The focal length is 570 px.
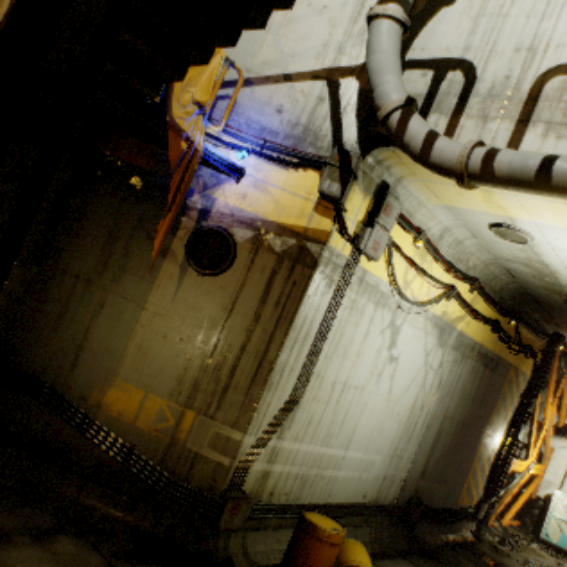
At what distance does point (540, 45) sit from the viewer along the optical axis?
7833 mm

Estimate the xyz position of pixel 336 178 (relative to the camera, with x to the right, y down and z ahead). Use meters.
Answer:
(0.86, -1.64, 9.02)

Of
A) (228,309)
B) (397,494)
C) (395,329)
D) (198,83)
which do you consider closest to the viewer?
(198,83)

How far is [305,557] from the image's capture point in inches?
349

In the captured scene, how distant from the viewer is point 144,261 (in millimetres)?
9587

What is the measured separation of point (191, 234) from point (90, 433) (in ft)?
11.6

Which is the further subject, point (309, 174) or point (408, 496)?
point (408, 496)

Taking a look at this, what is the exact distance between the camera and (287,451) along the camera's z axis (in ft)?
32.7

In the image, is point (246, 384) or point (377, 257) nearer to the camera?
point (246, 384)

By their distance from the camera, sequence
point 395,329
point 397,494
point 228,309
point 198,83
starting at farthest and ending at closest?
point 397,494, point 395,329, point 228,309, point 198,83

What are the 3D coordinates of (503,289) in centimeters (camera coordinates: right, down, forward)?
(575, 17, 1453)

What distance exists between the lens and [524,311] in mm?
15986

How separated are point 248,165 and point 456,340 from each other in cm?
695

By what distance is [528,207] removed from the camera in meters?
9.00

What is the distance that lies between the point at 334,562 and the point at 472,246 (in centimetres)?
709

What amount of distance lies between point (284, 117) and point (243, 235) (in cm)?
208

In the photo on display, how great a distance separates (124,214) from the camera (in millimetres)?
9709

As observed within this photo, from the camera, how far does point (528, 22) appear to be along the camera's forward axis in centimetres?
808

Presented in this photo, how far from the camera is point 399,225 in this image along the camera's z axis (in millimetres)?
10519

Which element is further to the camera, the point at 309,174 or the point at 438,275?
the point at 438,275

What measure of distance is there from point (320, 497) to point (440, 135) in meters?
7.16

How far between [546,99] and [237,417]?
646cm

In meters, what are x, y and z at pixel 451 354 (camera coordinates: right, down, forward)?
(4.06, 1.71, 13.46)
